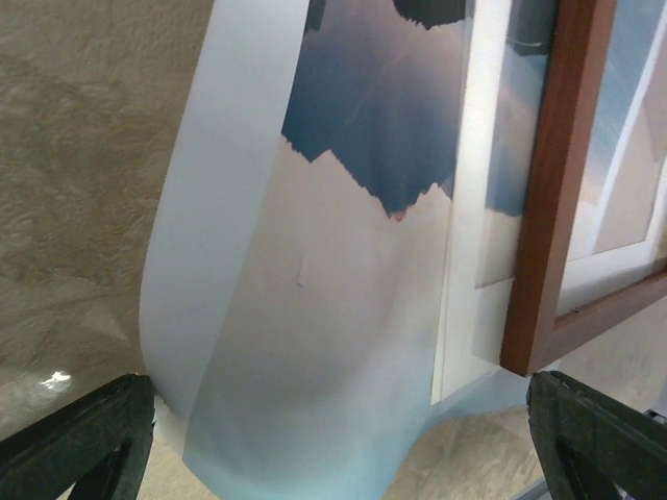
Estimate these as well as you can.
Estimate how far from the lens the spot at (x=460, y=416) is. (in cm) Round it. 21 cm
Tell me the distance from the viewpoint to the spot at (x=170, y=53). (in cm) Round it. 9 cm
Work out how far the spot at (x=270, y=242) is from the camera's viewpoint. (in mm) 112 mm
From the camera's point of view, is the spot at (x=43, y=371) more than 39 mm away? yep
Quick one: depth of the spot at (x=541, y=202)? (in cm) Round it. 19 cm
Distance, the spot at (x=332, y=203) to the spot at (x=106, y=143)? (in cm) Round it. 6 cm
